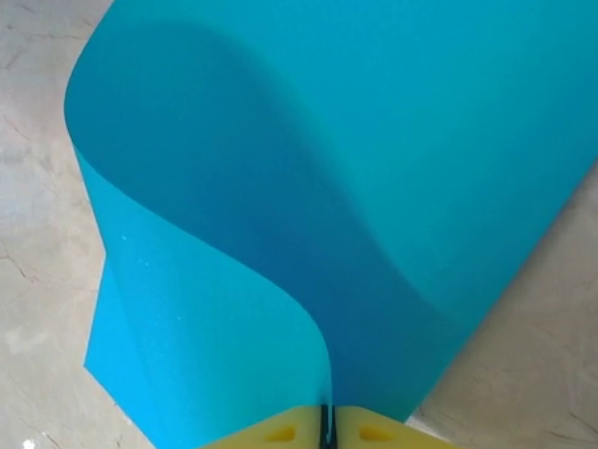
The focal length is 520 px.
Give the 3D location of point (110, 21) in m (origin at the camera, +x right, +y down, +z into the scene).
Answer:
(-0.045, -0.049, 0.128)

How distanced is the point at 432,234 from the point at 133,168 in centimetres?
8.2

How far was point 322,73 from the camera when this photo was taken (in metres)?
0.095

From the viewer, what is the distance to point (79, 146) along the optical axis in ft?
0.485

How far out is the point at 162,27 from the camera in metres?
0.118

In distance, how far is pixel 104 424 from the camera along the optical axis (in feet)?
0.573

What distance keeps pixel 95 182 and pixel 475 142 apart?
10.7cm

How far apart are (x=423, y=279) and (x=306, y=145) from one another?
0.033m

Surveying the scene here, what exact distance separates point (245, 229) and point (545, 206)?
6.2cm

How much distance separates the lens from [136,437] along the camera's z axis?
0.163m

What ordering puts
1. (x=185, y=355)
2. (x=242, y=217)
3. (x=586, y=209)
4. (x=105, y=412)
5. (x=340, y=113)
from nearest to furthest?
(x=586, y=209)
(x=340, y=113)
(x=242, y=217)
(x=185, y=355)
(x=105, y=412)

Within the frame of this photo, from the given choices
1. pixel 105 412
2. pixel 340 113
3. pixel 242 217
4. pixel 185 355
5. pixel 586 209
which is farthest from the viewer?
pixel 105 412

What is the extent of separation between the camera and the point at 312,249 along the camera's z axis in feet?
0.338

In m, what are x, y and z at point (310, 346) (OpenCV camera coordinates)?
(0.002, 0.026, 0.109)

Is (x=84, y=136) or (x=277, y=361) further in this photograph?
(x=84, y=136)

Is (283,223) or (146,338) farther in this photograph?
(146,338)

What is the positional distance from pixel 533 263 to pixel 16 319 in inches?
7.44

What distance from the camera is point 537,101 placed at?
7.3 centimetres

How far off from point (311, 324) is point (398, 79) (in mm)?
51

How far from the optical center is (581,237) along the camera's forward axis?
7.4 centimetres

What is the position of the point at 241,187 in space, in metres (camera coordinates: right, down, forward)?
(-0.012, -0.008, 0.113)

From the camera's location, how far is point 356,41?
0.089m

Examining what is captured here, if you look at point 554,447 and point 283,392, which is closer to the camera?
point 554,447
